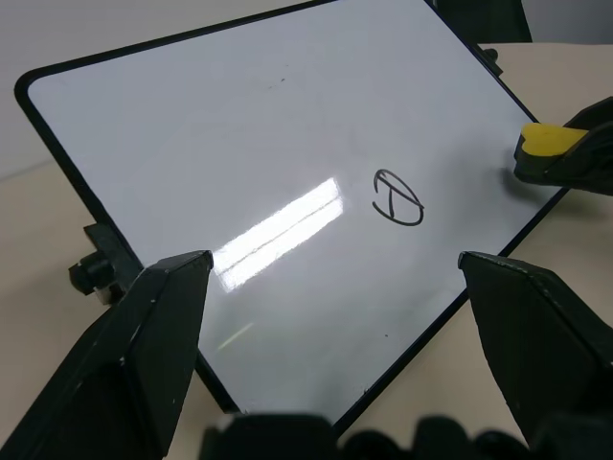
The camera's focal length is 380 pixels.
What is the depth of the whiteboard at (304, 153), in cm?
20.2
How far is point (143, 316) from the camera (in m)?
0.065
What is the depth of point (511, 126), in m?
0.267
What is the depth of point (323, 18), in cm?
24.5
